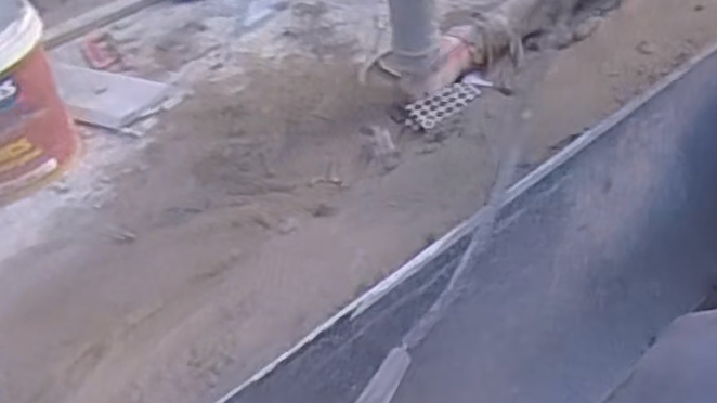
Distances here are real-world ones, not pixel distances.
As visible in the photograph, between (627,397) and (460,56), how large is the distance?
0.842m

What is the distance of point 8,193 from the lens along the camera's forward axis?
1608 millimetres

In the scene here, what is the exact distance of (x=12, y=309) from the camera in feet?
4.514

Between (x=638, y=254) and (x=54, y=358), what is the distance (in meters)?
0.954

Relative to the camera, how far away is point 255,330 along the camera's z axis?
485 millimetres

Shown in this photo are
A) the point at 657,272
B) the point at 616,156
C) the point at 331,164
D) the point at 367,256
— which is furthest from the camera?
the point at 331,164

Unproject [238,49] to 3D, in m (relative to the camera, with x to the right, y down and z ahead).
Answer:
(-0.293, -0.380, 1.918)

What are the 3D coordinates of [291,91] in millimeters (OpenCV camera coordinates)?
(-147, -250, 1743)

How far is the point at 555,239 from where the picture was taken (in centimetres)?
56.3

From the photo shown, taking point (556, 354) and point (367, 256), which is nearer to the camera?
point (367, 256)

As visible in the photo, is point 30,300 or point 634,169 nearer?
point 634,169

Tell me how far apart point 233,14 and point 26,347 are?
111.3 cm

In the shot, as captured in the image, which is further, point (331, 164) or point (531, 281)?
point (331, 164)

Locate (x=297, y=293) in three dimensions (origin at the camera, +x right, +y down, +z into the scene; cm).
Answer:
(-3.7, 5.7, 49.7)

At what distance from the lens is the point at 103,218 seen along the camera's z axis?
149.9cm

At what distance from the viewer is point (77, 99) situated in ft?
5.894

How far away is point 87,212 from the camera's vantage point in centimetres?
152.5

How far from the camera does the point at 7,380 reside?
1244 millimetres

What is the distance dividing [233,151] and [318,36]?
1.516 feet

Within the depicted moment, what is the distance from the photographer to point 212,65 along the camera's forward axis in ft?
6.132

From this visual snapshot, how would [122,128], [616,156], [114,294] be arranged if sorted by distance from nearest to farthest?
1. [616,156]
2. [114,294]
3. [122,128]

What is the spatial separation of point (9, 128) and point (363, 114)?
668 millimetres

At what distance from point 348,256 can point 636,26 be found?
33.8cm
